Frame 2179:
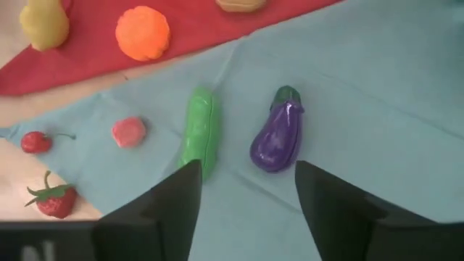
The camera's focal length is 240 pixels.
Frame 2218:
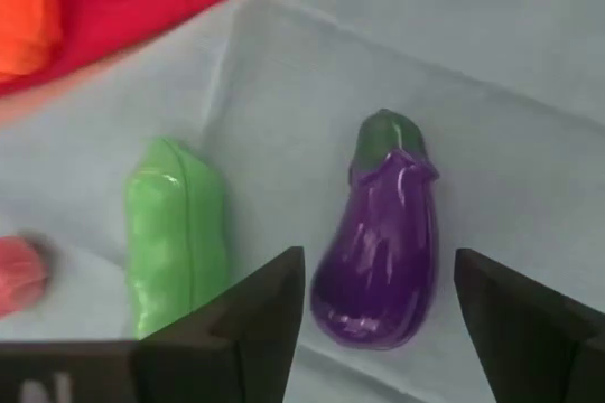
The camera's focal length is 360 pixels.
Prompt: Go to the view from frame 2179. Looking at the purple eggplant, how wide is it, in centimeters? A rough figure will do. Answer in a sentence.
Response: I'd put it at 3 centimetres.

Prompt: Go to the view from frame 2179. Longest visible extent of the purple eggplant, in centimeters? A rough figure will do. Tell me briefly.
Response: Roughly 7 centimetres.

